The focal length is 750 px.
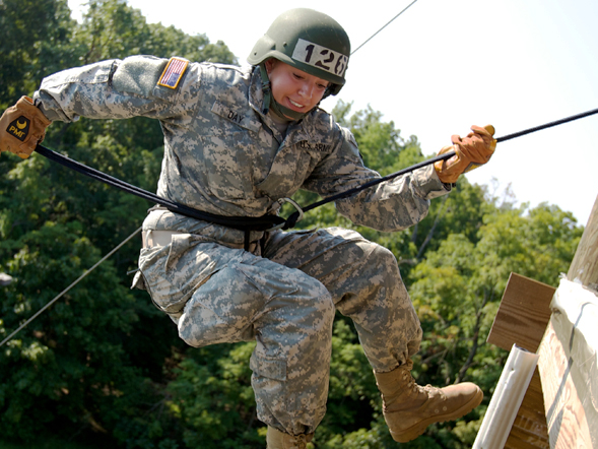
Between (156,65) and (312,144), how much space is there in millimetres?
771

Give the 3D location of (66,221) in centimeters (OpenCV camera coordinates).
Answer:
(-771, -9, 2420)

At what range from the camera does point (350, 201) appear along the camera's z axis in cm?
348

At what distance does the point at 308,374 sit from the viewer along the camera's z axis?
295cm

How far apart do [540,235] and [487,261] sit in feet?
6.46

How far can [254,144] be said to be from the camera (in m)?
3.26

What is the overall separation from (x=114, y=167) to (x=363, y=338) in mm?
23266

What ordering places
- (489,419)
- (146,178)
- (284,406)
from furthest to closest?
(146,178), (489,419), (284,406)

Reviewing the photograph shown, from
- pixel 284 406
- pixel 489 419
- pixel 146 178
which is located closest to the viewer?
pixel 284 406

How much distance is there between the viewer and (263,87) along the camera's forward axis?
3.28 metres

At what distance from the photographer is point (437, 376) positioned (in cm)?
2054

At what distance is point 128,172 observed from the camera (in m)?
25.7

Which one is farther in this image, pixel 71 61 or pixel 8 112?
pixel 71 61

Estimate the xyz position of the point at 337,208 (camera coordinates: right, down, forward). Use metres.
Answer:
(0.18, -0.08, 3.67)

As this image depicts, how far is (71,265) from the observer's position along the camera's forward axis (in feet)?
72.0

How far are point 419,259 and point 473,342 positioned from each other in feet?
21.8

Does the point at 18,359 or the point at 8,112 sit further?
the point at 18,359

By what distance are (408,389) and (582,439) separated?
4.06 ft

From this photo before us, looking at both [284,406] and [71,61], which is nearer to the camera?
[284,406]

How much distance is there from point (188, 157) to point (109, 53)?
24873mm

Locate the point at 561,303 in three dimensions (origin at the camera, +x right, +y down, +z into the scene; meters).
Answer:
(1.08, 0.33, 3.32)

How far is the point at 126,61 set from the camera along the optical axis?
3.27 m

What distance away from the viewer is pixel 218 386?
20728 mm
